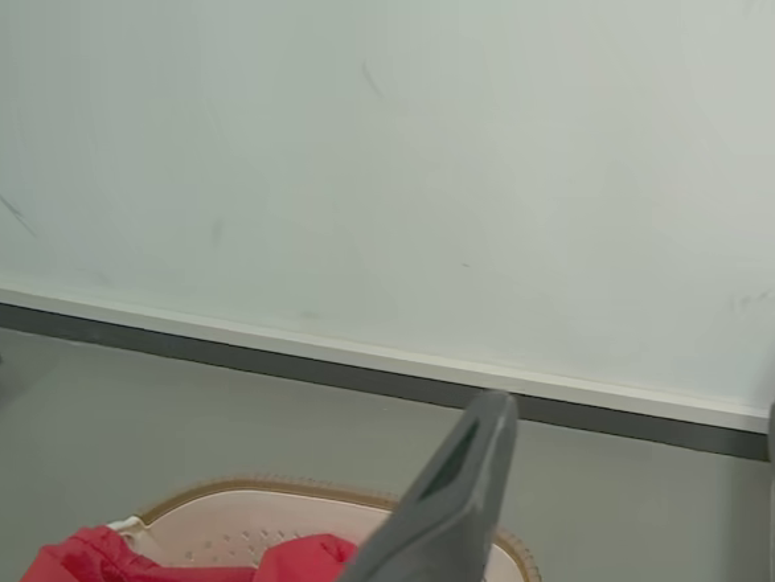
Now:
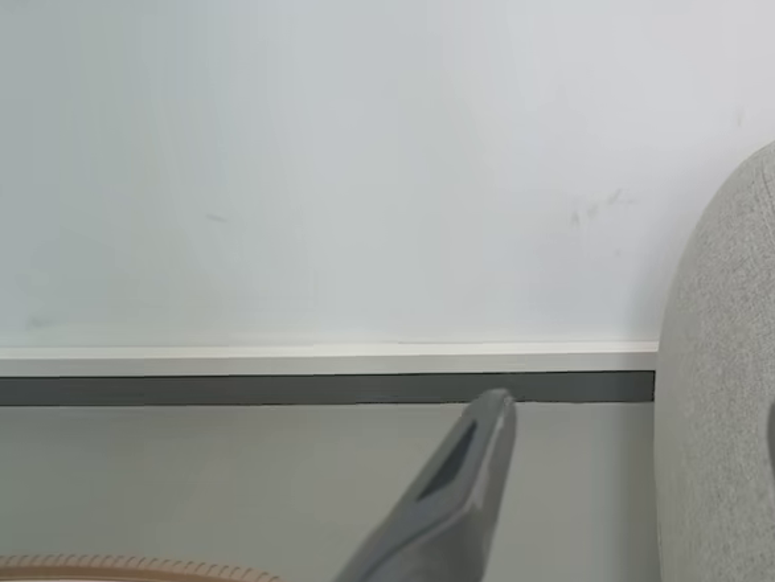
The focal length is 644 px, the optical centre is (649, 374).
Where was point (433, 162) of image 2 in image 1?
[635, 247]
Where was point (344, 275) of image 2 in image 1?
[544, 319]
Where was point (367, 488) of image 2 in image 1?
[525, 488]
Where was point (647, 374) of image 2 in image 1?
[759, 436]
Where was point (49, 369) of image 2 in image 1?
[298, 351]
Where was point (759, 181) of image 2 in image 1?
out of view
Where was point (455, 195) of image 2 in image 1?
[645, 273]
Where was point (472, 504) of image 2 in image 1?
on the gripper
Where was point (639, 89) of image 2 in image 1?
out of view
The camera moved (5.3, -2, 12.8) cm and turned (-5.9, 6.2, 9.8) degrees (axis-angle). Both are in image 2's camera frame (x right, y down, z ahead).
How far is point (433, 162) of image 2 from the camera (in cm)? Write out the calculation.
Match in image 1: (635, 247)
Lens distortion: small
With the camera's turn undone = (635, 247) rotated by (5.9, -6.2, -9.8) degrees = (536, 186)
Disparity in x = 536 − 433 = 103 px
Pixels from centre = 536 − 649 = -113 px
Depth = (focal length × move right − pixels from centre × move ahead) / disparity = (644 × 5.3 − (-113) × 12.8) / 103 = (3413.2 − (-1446.4)) / 103 = 4859.6 / 103 = 47.2 cm
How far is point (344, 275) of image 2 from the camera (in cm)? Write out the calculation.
Match in image 1: (544, 319)
Lens distortion: small
With the camera's turn undone = (544, 319) rotated by (5.9, -6.2, -9.8) degrees = (455, 275)
Disparity in x = 455 − 344 = 111 px
Pixels from centre = 455 − 649 = -194 px
Depth = (focal length × move right − pixels from centre × move ahead) / disparity = (644 × 5.3 − (-194) × 12.8) / 111 = (3413.2 − (-2483.2)) / 111 = 5896.4 / 111 = 53.1 cm
